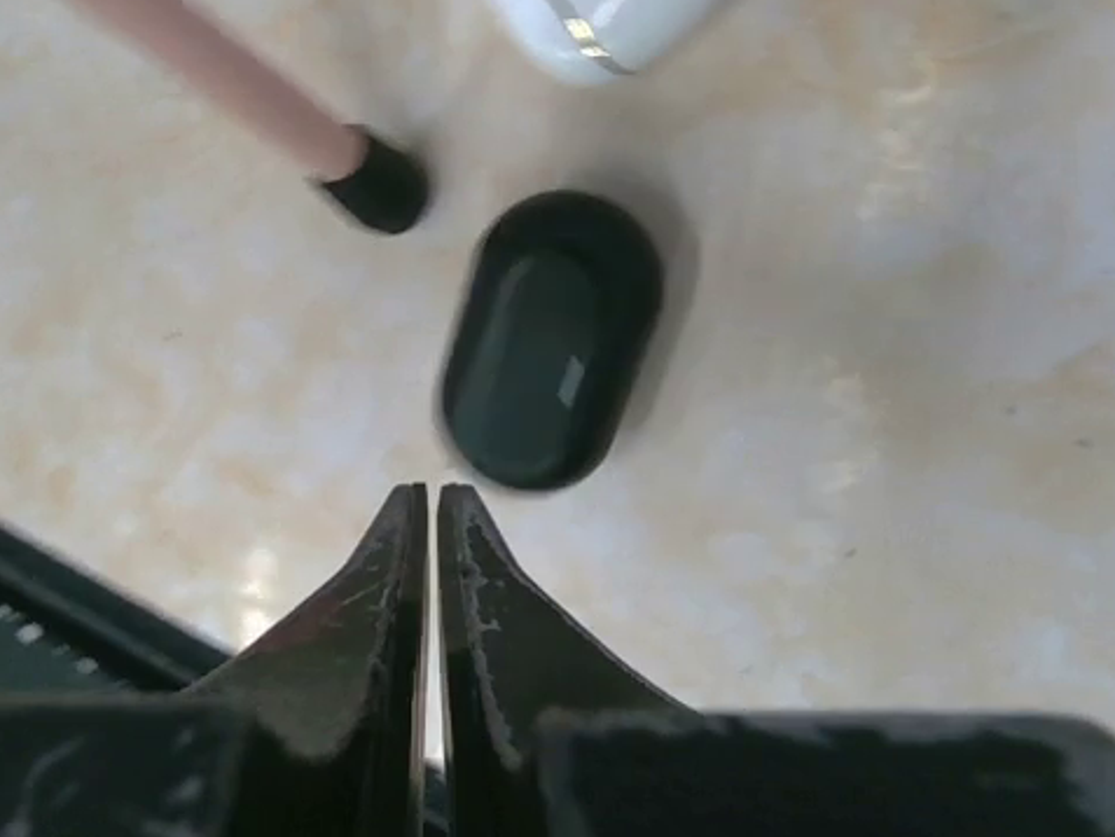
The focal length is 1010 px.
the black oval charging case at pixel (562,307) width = 3.8 centimetres.
